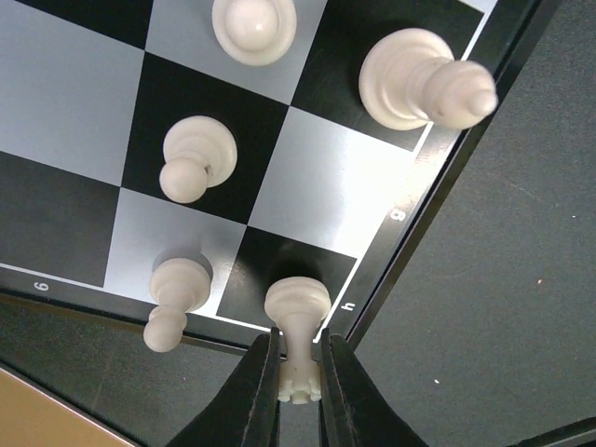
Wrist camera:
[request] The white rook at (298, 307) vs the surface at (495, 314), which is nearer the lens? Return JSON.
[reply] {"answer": "white rook at (298, 307)"}
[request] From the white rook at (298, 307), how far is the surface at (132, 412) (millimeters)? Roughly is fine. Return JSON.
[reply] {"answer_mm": 101}
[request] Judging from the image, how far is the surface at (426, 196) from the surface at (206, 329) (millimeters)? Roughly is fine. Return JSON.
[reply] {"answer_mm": 73}
